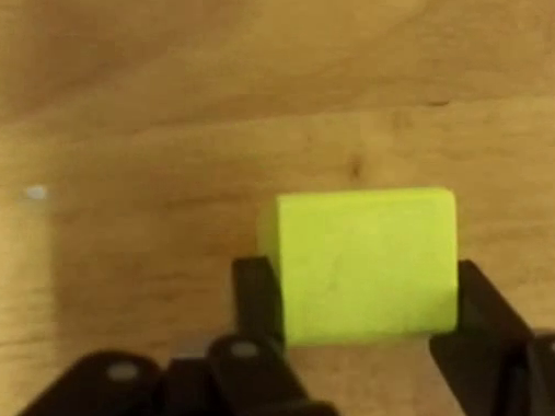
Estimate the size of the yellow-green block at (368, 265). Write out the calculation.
Actual size ≈ 3.5 cm
Edge pixels: (275, 270), (456, 262)
Size in the image = √((456 - 275)² + (270 - 262)²) = 181 px
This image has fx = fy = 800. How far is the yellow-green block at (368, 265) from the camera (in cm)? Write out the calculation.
Depth = focal length · actual size / size in the image = 800 · 3.5 / 181 = 15.5 cm
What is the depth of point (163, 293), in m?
0.188
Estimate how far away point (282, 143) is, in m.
0.188
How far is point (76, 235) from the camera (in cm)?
18.3
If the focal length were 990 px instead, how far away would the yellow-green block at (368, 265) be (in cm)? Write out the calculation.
Depth = focal length · actual size / size in the image = 990 · 3.5 / 181 = 19.1 cm
